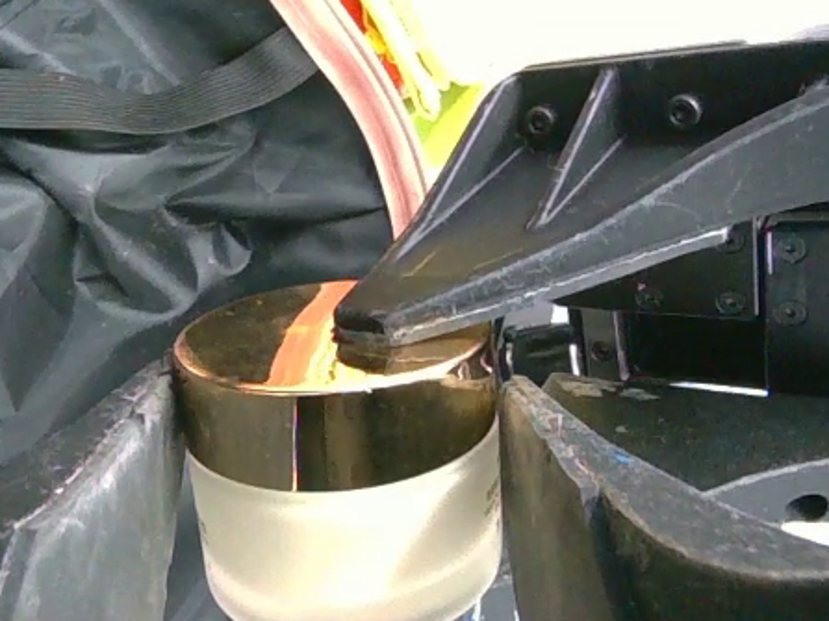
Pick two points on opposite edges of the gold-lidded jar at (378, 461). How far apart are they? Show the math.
Physical size ≈ 5.0 cm
Endpoints: (192, 485), (497, 446)
Size in the image = √((497 - 192)² + (485 - 446)²) = 307 px
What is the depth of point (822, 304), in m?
0.163
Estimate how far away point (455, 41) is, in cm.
43.0
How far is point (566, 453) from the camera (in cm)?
10.2
